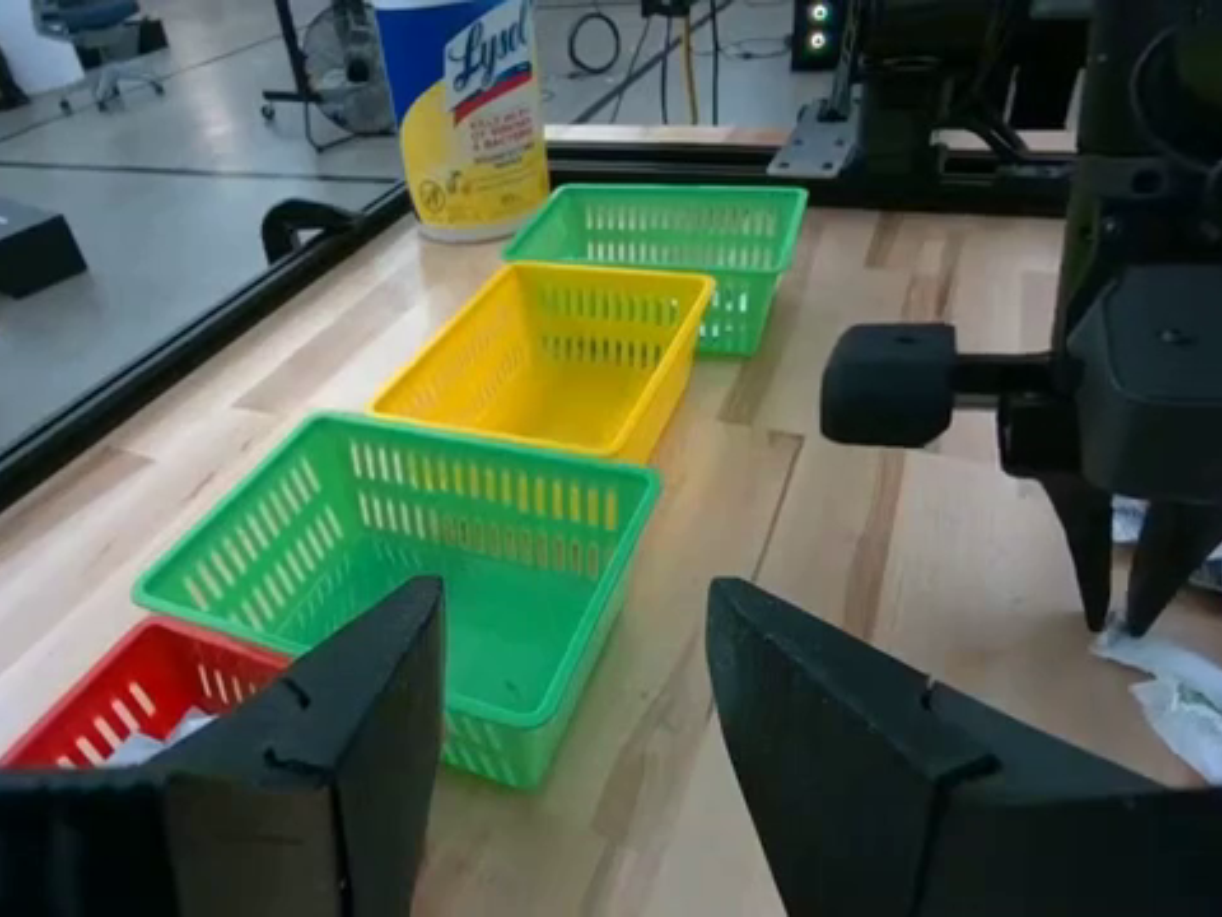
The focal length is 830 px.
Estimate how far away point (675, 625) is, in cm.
30.6
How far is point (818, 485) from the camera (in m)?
0.356
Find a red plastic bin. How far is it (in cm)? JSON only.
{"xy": [176, 666], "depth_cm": 26.2}
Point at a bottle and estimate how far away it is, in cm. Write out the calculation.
Position in the image: (459, 42)
Opposite edges: (398, 124), (540, 108)
Apparent size = sqrt((540 - 398)^2 + (124 - 108)^2) = 143 px
True size: about 10.0 cm
Depth = focal length * true size / apparent size = 830 * 10.0 / 143 = 58.0 cm
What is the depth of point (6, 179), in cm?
402.7
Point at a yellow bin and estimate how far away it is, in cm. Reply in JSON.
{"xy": [556, 368], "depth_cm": 45.1}
